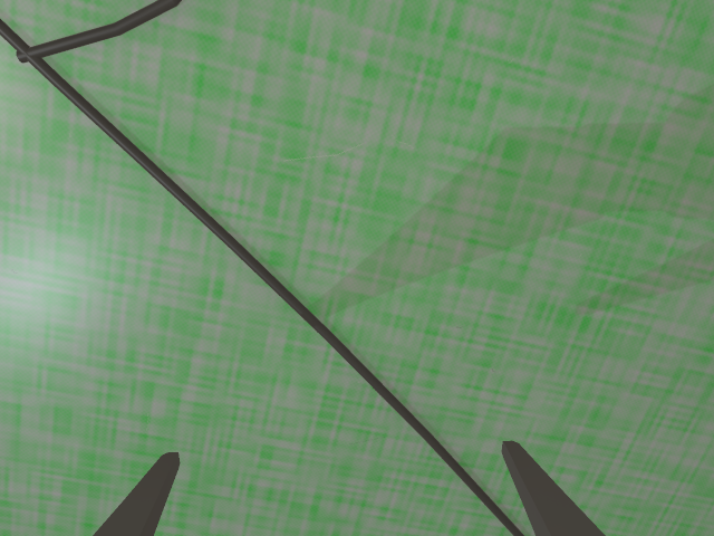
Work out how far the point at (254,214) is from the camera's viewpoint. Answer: About 0.174 m from the camera.
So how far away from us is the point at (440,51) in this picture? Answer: That's 0.160 m.
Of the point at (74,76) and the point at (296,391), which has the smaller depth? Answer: The point at (74,76) is closer.
